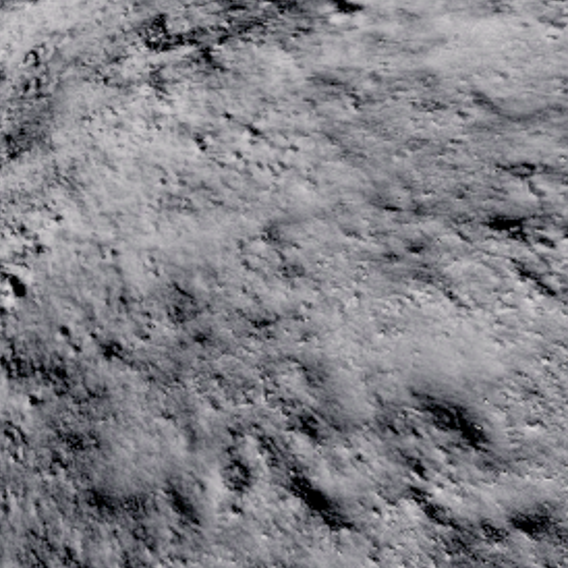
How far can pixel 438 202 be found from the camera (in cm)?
1147

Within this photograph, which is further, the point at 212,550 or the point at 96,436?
the point at 96,436

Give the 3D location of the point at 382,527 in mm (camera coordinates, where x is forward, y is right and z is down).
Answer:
(9242, 1088, 2824)

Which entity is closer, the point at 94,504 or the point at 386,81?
the point at 94,504

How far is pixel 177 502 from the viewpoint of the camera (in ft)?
35.6

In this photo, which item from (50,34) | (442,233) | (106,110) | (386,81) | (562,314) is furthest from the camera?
(50,34)

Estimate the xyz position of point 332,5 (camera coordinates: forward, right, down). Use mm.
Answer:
(16570, 1288, -7252)

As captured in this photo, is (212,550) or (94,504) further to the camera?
(94,504)

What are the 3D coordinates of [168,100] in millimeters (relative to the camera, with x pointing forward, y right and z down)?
(18415, -3332, -5330)

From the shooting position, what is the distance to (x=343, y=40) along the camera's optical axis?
15.5 metres

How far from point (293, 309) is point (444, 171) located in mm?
3501

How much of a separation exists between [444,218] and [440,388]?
285 cm

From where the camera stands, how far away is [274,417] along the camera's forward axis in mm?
10823

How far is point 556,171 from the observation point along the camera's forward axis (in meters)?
10.7

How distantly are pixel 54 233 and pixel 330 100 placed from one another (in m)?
8.34

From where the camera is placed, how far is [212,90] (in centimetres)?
1741

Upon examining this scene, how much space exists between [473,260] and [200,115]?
29.7ft

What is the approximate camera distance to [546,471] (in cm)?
871

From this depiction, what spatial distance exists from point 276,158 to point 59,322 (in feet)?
20.3

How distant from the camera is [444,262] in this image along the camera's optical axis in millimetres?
10809

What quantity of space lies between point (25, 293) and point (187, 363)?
21.3ft

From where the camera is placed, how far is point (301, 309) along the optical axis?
11.7 meters

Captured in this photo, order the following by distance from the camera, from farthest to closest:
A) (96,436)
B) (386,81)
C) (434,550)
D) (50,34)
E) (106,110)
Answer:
1. (50,34)
2. (106,110)
3. (386,81)
4. (96,436)
5. (434,550)
